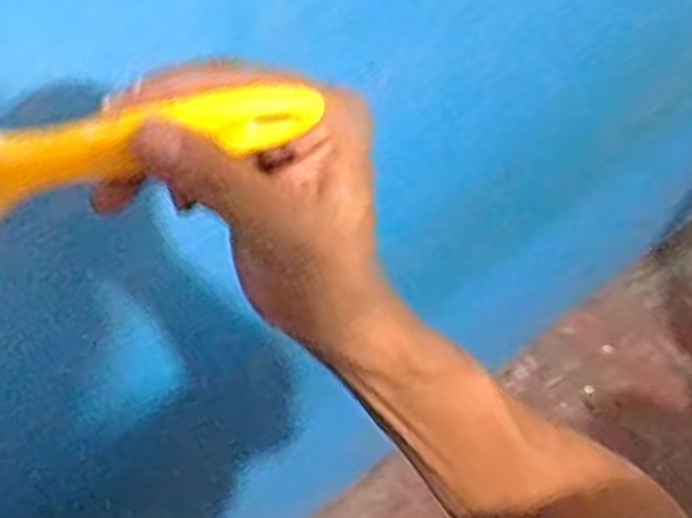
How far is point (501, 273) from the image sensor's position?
1.711m

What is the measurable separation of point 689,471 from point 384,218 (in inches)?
27.06

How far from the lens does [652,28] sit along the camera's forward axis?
1643 mm

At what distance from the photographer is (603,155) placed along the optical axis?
1.820m

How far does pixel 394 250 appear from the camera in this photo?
5.896 ft

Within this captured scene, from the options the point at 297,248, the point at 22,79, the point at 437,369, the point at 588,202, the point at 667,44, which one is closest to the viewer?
the point at 297,248

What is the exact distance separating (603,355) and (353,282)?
4.725 ft

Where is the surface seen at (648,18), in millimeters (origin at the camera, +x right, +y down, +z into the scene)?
(489, -393, 1631)

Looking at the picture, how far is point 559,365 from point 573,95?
0.489 m

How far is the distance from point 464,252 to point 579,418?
36.1 centimetres

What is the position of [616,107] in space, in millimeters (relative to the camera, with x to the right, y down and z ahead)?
(474, -267, 1756)

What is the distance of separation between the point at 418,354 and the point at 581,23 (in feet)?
4.683

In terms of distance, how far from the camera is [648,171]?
5.996 feet

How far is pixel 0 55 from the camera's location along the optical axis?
1.474ft

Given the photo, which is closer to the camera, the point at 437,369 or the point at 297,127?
the point at 297,127

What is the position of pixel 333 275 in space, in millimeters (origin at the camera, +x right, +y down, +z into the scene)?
(-5, 6, 331)

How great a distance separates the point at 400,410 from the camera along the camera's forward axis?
0.399 meters

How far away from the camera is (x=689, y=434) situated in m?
1.686

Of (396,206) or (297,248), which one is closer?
(297,248)

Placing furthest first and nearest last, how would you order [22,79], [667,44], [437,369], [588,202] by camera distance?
[588,202]
[667,44]
[22,79]
[437,369]

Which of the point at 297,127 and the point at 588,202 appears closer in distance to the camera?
the point at 297,127

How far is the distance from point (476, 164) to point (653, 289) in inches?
15.31

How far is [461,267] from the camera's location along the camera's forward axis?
1746mm
